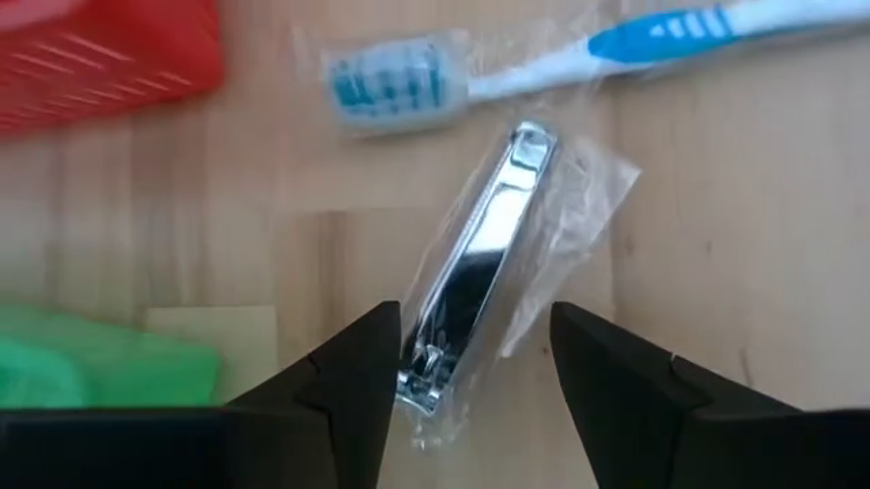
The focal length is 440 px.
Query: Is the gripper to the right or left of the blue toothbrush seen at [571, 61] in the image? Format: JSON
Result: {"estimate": "left"}
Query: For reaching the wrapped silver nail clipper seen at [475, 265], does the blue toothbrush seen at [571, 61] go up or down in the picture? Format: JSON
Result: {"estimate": "down"}
